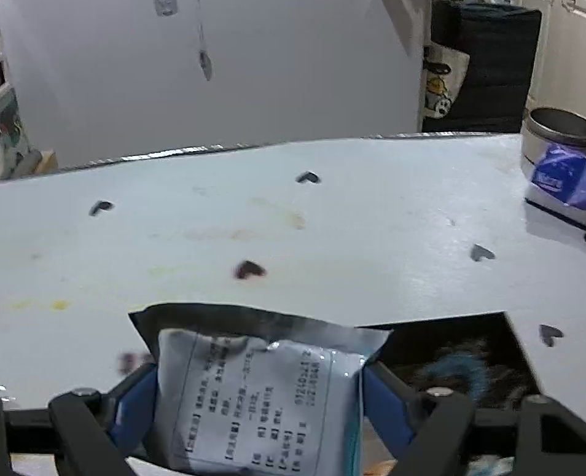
> So how far is the black box seen at (494, 330) from the printed label seen at (255, 409)? Answer in cm.
roughly 23.1 cm
> the depth at the black box seen at (494, 330)? Answer in cm.
roughly 28.8 cm
> Could you estimate how far the blue tissue pack seen at (576, 184) is from the camera? Answer in cm.
roughly 45.4 cm
> Does the camera see the grey bowl seen at (561, 133) at a greater distance than the printed label seen at (255, 409)? True or false?
true
> Quick one: how much further out is point (277, 38) than point (529, 443)? Answer in cm.
roughly 103.4 cm
> how far away is point (392, 264) from the camera in this shot
Answer in cm.
roughly 43.5 cm
> What is the depth separation between point (558, 331) and point (124, 7), the farther of the two? Answer in cm.
roughly 64.5 cm
